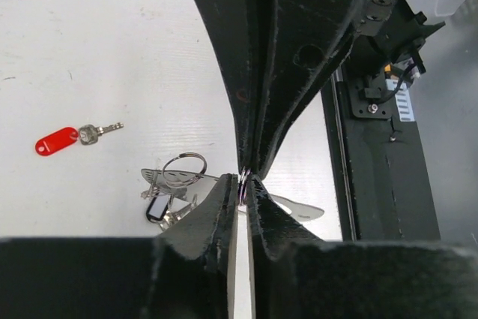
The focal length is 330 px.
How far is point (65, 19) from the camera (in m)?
0.43
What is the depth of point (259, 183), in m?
0.13
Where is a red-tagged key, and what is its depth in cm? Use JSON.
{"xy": [63, 138], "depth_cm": 38.6}
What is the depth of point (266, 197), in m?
0.11
